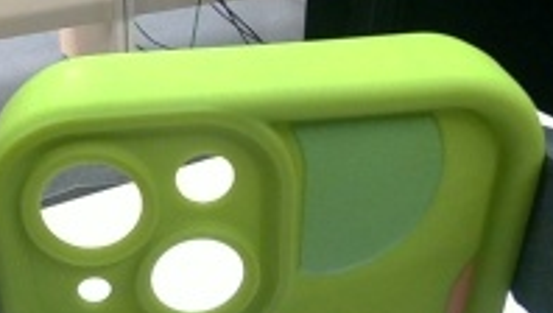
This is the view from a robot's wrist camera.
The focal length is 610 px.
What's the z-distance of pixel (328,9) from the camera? 58.5 in
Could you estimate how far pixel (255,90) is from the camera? 3.0 in
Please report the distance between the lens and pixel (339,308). 3.7 in
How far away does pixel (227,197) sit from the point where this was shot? 3.2 in
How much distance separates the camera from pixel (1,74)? 81.6 in
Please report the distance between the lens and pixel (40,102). 2.9 in
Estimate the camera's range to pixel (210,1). 69.3 in
